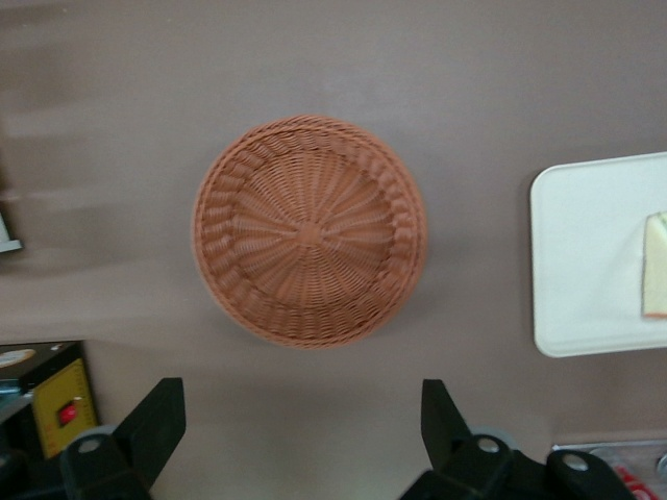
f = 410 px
**How far is it, along the gripper's heading, from the fingertips to the basket seen at (310, 229)?**
39.0 centimetres

**What's the image-vertical offset of the basket seen at (310, 229) from the gripper's line in the wrist camera?**
up by 2.3 centimetres

